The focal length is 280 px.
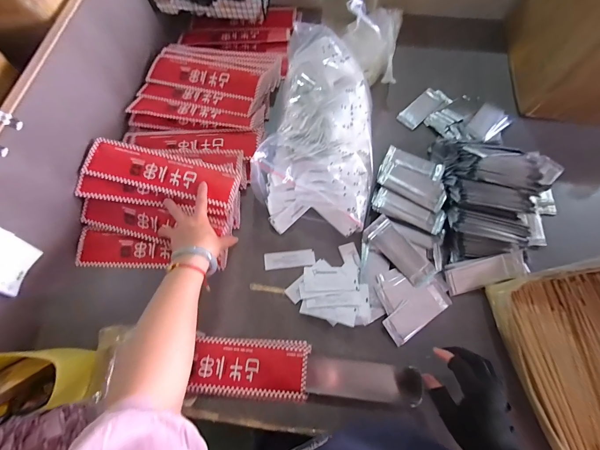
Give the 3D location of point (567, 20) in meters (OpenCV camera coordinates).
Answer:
(0.524, -0.401, 0.551)

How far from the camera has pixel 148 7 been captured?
636 mm

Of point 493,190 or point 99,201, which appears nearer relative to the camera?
point 493,190

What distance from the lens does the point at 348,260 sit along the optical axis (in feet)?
1.682

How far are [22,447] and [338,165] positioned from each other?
3.696 ft

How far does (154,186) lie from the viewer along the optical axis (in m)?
0.514

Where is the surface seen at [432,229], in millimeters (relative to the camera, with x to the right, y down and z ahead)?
(240, 8, 510)

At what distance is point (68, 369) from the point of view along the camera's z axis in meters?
0.363

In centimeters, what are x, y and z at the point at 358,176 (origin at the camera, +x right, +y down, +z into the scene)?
(10.4, -8.7, 50.1)

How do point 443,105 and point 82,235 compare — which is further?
point 443,105

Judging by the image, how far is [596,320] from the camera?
0.452m

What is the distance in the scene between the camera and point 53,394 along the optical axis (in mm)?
342

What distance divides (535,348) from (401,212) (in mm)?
291

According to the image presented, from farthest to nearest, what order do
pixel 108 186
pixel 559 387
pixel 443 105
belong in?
pixel 443 105
pixel 108 186
pixel 559 387

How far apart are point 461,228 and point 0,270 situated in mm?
704

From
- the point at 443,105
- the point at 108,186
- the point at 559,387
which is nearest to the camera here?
the point at 559,387

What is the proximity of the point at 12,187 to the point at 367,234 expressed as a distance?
55.5 cm

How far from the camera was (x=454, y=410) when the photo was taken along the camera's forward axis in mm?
367

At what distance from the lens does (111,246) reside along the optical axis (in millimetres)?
529

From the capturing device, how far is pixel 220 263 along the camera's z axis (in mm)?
512

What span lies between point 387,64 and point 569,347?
2.020 feet

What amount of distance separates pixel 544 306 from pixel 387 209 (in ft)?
0.964
